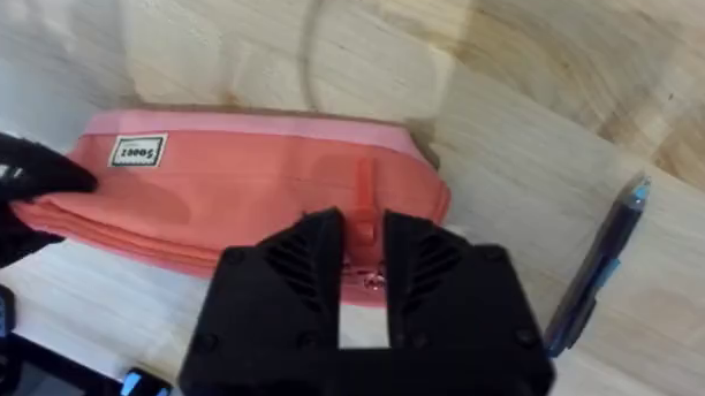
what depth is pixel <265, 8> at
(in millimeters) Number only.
229
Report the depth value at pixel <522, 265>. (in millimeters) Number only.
276
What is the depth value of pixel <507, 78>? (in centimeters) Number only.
22.1
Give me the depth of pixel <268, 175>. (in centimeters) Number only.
21.7
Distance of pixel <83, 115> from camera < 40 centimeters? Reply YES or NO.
YES
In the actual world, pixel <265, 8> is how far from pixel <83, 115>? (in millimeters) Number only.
157
